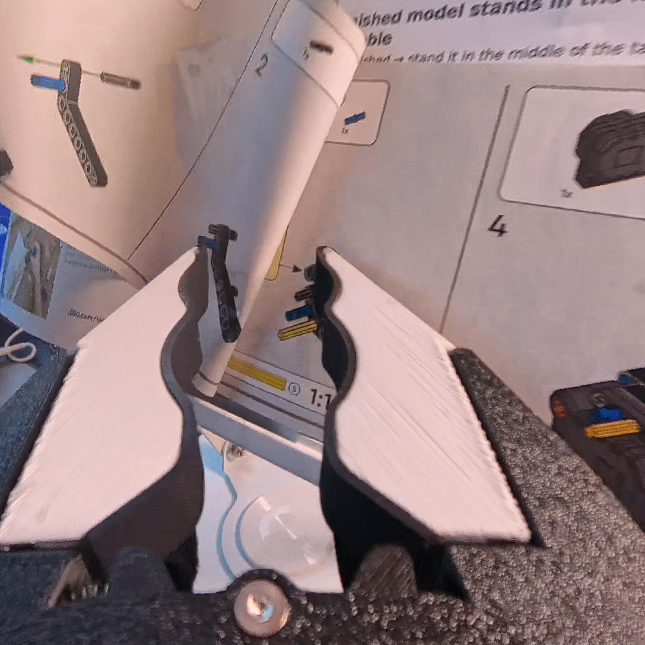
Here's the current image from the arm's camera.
which is deeper the surface at (x=334, y=578) or the surface at (x=275, y=292) The surface at (x=334, y=578) is further.
Can you measure the surface at (x=532, y=257) to the surface at (x=127, y=115)? 0.140m or so.
Tell me: the surface at (x=289, y=171) or the surface at (x=532, y=257), which is nearer the camera? Closer: the surface at (x=532, y=257)
